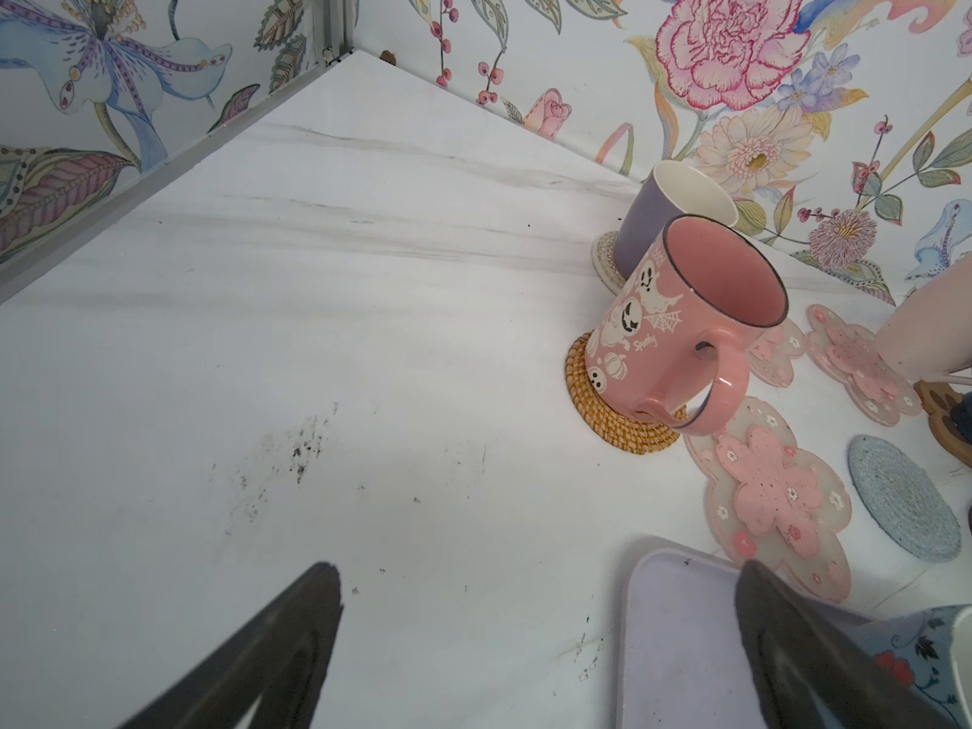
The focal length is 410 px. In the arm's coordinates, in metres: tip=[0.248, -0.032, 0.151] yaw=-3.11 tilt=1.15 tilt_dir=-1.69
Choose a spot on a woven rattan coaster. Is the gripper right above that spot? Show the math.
Woven rattan coaster: at (635, 436)
Where the gripper would land: (442, 647)
Error right in the picture ≈ 0.127 m
Error up in the picture ≈ 0.124 m
Picture right, in the arm's axes = (cos(yaw), sin(yaw)) = (cos(-3.11), sin(-3.11)) = (-1.000, -0.032)
Picture up, in the arm's axes = (-sin(yaw), cos(yaw)) = (0.032, -1.000)
Move = error right × picture right + error up × picture up = 0.127 × (-1.000, -0.032) + 0.124 × (0.032, -1.000) = (-0.123, -0.128) m
Goal = tip + move = (0.248, -0.032) + (-0.123, -0.128) = (0.125, -0.160) m
Length of the move = √((-0.123)² + (-0.128)²) = 0.178 m
Lined up (within 0.02 m)? 0.178 ≥ 0.02, so no
